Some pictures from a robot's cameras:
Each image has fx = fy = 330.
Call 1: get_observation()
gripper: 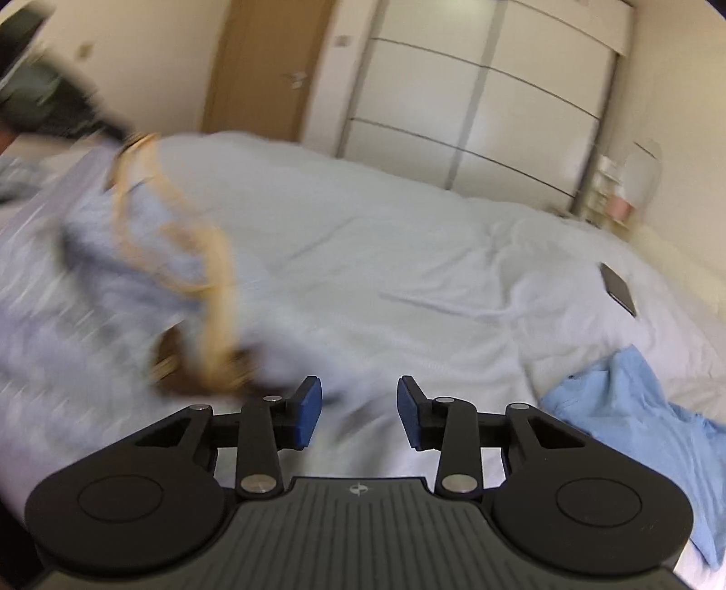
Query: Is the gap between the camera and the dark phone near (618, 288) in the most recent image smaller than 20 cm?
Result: No.
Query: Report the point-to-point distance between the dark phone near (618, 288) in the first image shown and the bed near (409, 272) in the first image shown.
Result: About 42.7 cm.
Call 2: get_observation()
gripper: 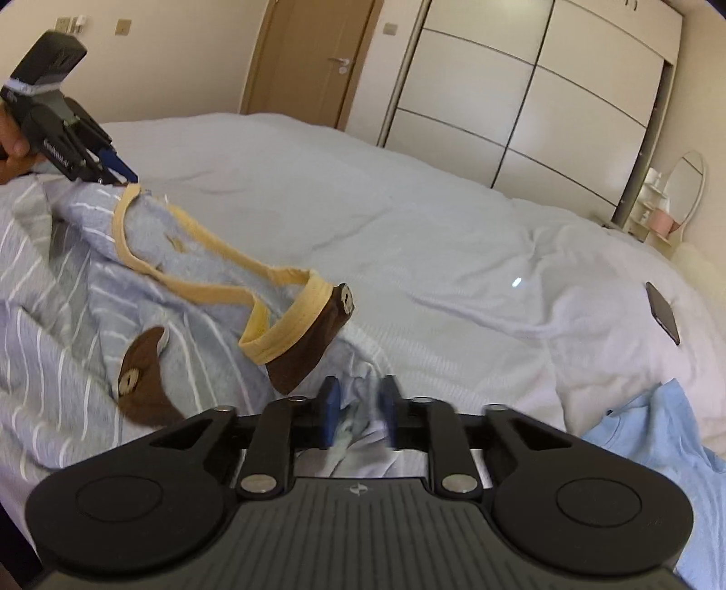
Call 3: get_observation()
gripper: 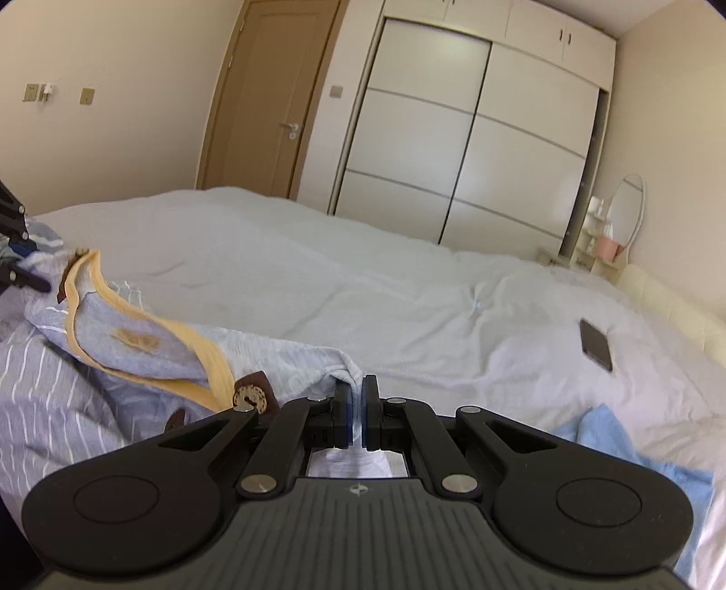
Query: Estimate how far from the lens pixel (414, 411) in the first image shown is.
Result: About 9.8 cm.
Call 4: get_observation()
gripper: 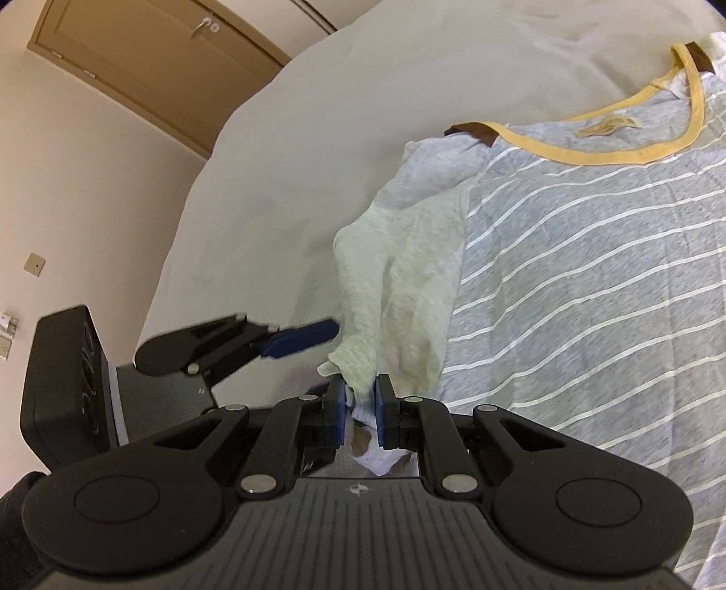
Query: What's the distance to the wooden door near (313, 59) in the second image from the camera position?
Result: About 195.7 cm.
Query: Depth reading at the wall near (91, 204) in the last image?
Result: About 136.1 cm.
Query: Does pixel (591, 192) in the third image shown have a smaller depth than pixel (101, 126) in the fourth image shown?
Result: No.
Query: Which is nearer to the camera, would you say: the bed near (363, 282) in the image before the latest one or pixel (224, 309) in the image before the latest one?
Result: Pixel (224, 309) in the image before the latest one.
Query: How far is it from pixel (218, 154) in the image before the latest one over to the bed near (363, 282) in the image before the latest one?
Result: About 240.1 cm.
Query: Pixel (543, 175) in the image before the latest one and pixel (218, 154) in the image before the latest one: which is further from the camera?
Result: Pixel (218, 154) in the image before the latest one.
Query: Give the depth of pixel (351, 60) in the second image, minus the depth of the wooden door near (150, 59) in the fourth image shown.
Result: 64.0 cm.
